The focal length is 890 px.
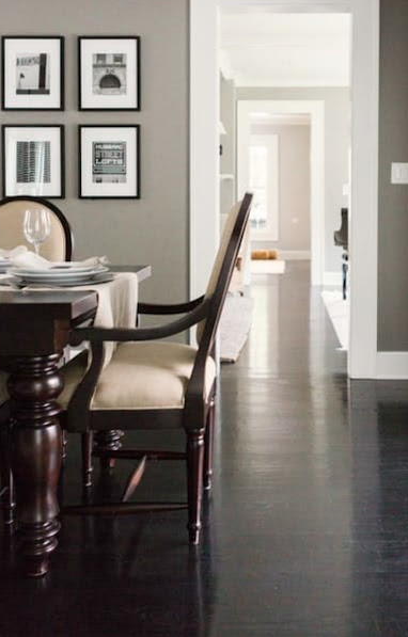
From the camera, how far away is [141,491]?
3065 millimetres

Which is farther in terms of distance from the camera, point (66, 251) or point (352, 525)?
point (66, 251)

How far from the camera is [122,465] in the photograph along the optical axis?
3410mm

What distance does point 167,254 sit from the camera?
523cm

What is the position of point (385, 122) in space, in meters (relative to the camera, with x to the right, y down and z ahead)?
(1.05, -1.13, 5.15)

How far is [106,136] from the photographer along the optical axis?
5.15m

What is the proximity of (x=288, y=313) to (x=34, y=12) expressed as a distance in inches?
169

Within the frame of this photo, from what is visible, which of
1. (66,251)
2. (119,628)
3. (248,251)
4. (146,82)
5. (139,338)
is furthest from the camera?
(248,251)

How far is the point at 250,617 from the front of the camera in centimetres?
209

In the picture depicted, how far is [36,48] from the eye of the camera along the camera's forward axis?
5.10 m

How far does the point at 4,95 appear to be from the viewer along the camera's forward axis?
5.15 metres

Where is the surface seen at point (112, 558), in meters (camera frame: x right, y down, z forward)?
(-0.25, 0.66, 2.46)

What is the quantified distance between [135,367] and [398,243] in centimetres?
300

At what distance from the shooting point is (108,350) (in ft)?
9.38

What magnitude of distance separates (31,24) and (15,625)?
394 centimetres

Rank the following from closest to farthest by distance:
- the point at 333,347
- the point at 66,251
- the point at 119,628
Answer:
the point at 119,628
the point at 66,251
the point at 333,347

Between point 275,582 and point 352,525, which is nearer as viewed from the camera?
point 275,582

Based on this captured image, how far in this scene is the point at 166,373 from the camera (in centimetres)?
258

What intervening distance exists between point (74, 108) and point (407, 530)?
3.38 meters

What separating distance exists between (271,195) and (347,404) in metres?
13.8

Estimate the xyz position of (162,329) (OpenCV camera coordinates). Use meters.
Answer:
(-0.11, 0.03, 2.48)

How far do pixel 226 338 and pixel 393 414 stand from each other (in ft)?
9.06

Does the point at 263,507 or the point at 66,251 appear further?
the point at 66,251
